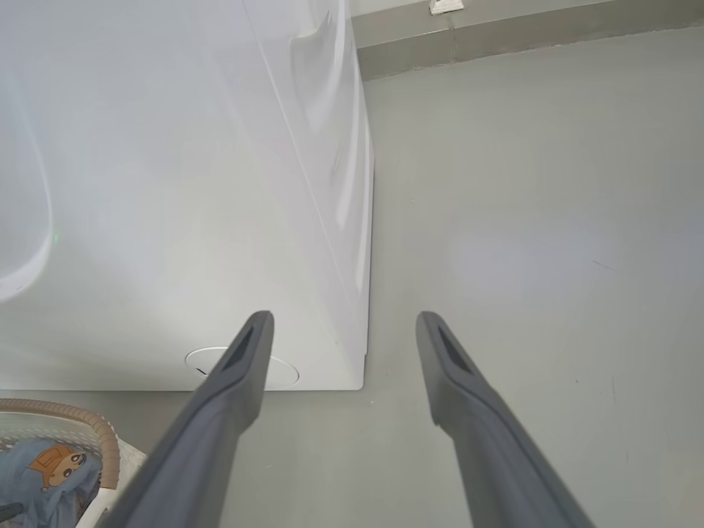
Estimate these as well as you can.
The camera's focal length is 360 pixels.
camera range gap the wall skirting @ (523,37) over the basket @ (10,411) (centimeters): 44.6
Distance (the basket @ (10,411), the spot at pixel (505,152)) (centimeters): 65.0
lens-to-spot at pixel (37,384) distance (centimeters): 40.2
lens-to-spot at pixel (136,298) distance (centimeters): 22.5
